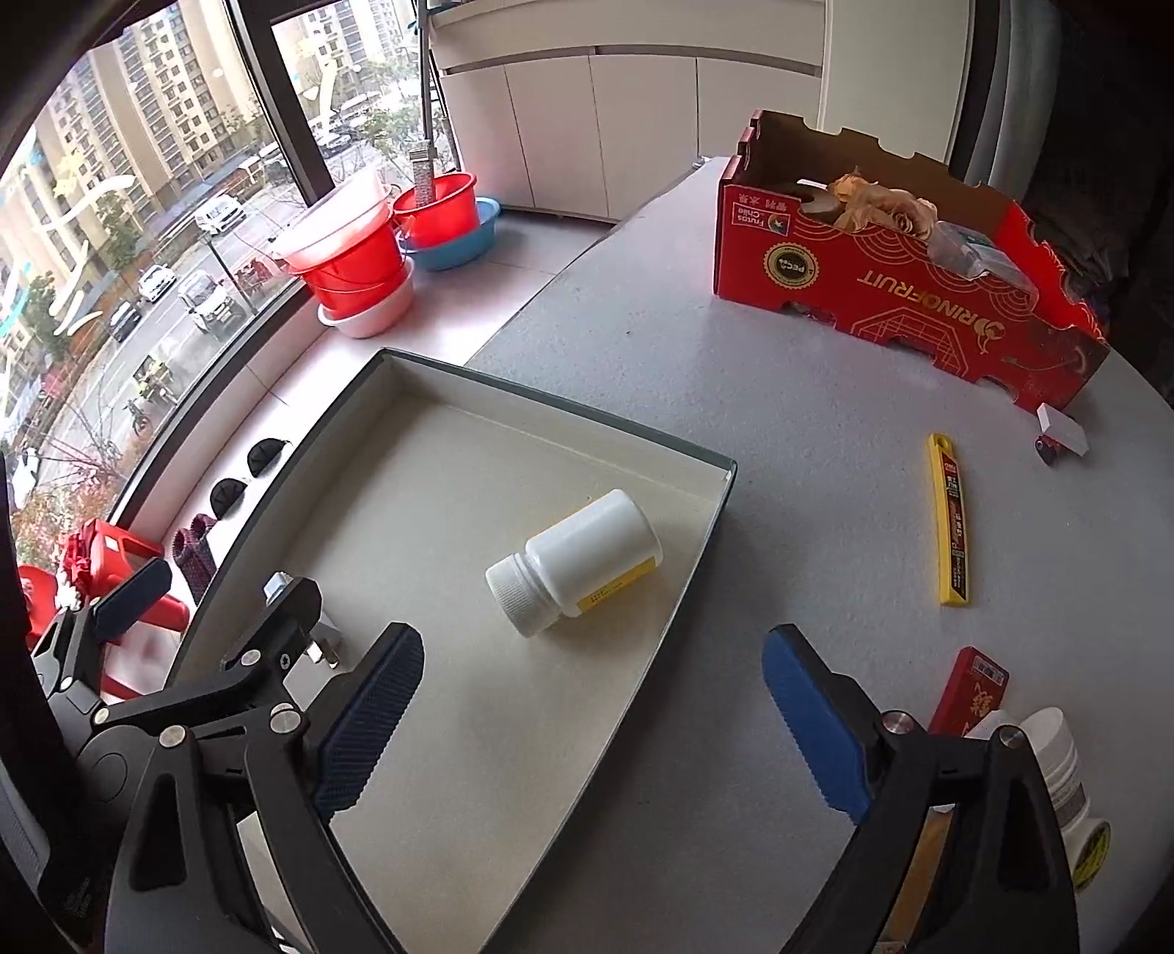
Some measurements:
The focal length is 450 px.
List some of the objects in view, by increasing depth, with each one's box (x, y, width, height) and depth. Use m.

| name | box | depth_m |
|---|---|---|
| white pill bottle | [486, 489, 177, 148] | 0.158 |
| shallow gray tray | [172, 352, 563, 602] | 0.226 |
| sunglasses | [209, 438, 80, 82] | 0.670 |
| clear plastic container | [270, 165, 123, 110] | 0.832 |
| red bucket | [305, 263, 104, 56] | 1.024 |
| red bucket | [392, 172, 88, 78] | 1.114 |
| blue plastic basin | [404, 197, 96, 75] | 1.213 |

